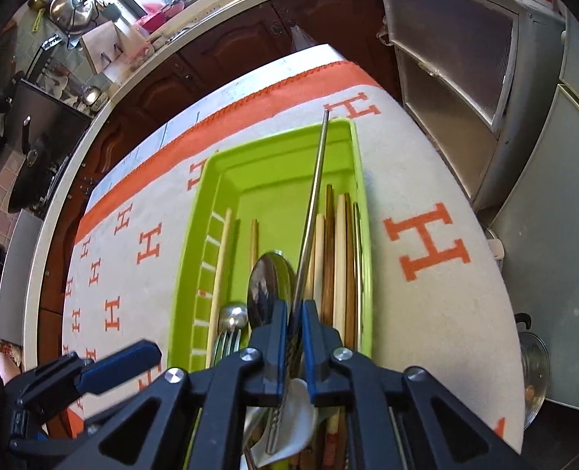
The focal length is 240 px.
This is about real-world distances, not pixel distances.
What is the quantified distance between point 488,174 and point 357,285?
2.005 feet

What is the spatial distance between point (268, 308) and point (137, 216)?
27.5 centimetres

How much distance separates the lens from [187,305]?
0.475ft

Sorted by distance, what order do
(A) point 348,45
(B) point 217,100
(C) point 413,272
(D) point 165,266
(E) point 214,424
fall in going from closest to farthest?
(E) point 214,424
(C) point 413,272
(D) point 165,266
(B) point 217,100
(A) point 348,45

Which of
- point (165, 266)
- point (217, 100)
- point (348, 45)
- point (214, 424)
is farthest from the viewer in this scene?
point (348, 45)

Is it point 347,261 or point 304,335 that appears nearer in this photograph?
point 304,335

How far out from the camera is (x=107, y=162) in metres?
0.653

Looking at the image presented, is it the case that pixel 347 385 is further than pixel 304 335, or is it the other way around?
pixel 304 335

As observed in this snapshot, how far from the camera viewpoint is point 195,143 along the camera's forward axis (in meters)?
0.300

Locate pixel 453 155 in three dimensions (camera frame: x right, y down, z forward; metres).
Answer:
(0.546, -0.274, 0.640)

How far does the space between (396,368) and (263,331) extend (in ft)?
0.275

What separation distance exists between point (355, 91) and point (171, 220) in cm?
24.7

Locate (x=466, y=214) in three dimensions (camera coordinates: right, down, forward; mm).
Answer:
(122, -15, 133)

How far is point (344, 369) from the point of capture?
0.070 meters

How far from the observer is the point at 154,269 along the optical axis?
9.08 inches

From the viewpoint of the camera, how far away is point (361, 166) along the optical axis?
0.123 meters

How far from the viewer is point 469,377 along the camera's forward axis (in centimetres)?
9.2

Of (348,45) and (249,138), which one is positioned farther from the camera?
(348,45)

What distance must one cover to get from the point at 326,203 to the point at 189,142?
246 millimetres

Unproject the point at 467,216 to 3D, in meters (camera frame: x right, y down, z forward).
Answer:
(0.122, -0.014, 0.132)

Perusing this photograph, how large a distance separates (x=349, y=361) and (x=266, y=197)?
15.4 centimetres

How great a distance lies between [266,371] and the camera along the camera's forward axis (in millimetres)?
72

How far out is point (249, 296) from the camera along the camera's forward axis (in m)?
0.136
